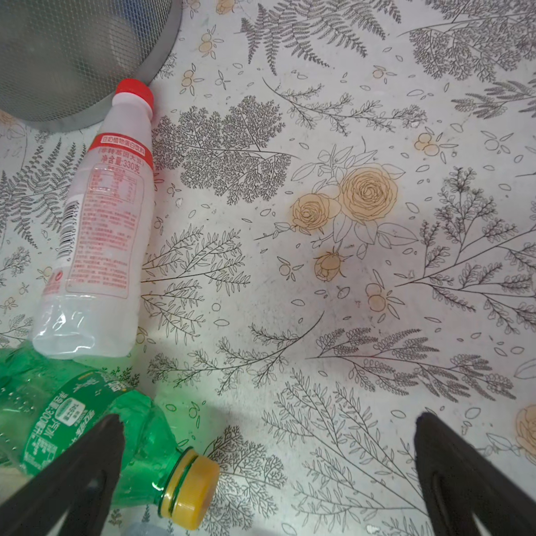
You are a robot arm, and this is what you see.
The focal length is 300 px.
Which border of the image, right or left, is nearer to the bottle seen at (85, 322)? left
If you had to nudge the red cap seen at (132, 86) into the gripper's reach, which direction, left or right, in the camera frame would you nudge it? right
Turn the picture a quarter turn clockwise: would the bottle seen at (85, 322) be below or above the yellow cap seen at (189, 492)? above
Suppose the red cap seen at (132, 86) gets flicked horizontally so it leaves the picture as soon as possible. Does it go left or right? left
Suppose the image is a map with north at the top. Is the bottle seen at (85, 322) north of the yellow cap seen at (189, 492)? yes
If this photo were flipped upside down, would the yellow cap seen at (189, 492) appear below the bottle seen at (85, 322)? no
